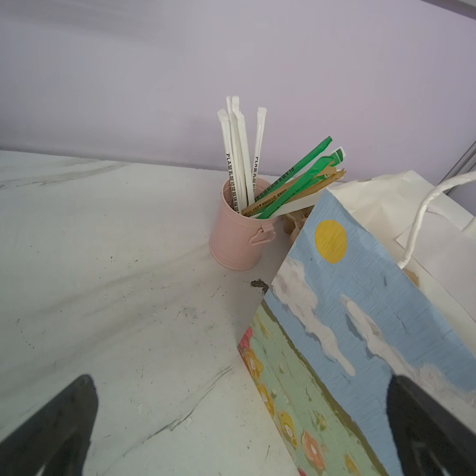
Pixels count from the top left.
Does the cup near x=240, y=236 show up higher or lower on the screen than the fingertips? higher
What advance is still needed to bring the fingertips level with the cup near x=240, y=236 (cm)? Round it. roughly 31 cm
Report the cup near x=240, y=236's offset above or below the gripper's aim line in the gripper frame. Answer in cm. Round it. down: 11 cm
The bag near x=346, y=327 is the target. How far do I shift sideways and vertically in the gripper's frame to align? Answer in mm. right: 77 mm, down: 71 mm
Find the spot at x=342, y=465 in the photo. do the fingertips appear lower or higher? higher
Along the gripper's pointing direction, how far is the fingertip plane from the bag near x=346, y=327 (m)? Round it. roughly 0.10 m
